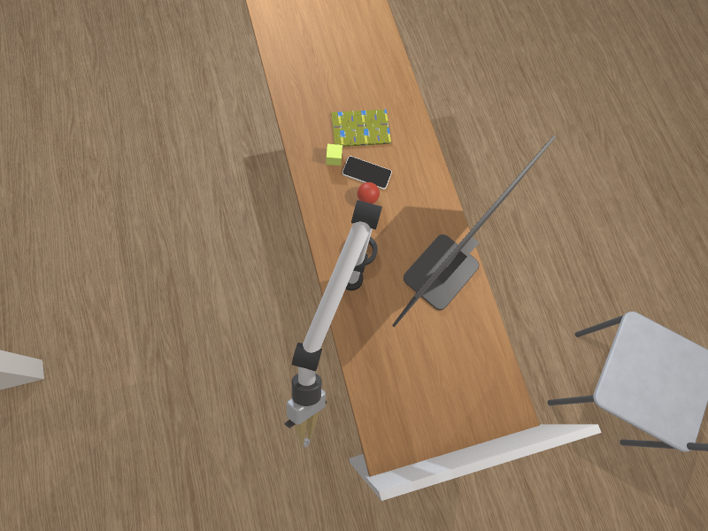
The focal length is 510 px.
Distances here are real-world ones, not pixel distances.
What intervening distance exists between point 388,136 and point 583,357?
5.118 ft

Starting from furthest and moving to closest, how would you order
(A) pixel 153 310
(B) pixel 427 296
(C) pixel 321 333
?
1. (A) pixel 153 310
2. (B) pixel 427 296
3. (C) pixel 321 333

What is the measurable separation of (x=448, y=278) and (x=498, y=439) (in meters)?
0.507

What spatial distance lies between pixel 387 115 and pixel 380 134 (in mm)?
85

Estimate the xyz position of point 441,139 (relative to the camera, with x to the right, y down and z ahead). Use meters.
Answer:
(0.491, -0.710, 2.847)

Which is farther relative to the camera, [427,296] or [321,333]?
[427,296]

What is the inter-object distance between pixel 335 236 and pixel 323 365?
0.958 metres

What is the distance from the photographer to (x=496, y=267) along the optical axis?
263.7 cm

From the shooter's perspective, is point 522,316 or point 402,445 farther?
point 522,316

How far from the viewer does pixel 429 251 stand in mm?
1661

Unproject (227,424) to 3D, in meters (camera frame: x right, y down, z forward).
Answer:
(-0.582, 0.728, 2.317)

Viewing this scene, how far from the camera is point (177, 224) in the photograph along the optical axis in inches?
102.01

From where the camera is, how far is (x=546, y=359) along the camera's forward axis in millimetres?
2508

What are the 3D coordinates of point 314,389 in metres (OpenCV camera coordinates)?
(-0.094, 0.296, 1.205)

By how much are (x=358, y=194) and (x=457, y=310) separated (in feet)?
1.624

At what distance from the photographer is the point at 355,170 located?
1735 millimetres

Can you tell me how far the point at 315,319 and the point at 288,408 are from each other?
9.55 inches

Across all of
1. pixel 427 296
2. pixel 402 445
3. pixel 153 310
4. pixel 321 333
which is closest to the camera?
pixel 321 333

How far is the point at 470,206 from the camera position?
2.733 metres

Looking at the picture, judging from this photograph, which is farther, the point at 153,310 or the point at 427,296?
the point at 153,310

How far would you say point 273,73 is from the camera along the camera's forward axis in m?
1.839

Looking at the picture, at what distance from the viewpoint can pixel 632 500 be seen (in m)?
2.336

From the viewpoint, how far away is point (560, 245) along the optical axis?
8.856 ft
